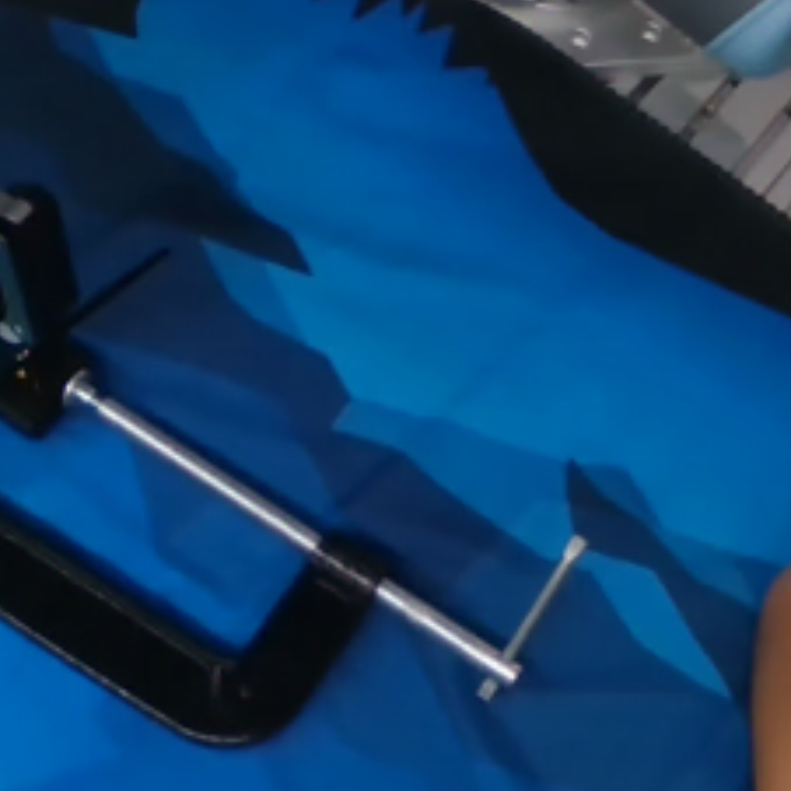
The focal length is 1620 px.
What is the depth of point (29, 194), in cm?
53.7
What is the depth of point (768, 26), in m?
0.859
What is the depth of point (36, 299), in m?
0.574
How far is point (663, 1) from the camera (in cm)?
90.8
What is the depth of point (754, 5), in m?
0.861
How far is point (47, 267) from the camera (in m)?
0.557
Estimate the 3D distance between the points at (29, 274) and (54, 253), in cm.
1.3
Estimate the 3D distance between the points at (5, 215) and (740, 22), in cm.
51.0
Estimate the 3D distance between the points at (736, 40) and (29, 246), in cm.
50.5
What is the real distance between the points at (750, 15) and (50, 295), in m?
0.482
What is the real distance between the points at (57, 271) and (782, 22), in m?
0.483
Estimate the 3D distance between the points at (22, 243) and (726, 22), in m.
0.508
